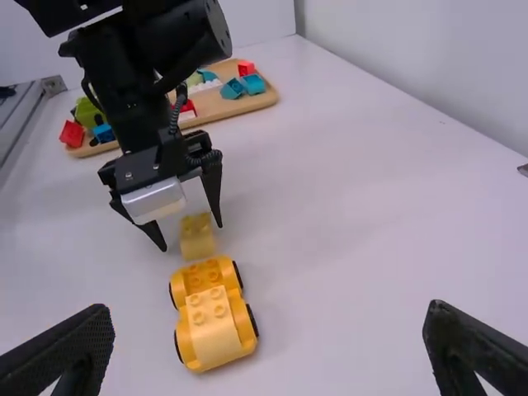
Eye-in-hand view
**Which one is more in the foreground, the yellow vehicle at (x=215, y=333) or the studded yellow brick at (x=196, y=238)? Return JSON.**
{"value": "yellow vehicle"}

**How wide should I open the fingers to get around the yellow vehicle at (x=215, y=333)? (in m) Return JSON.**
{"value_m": 0.054}

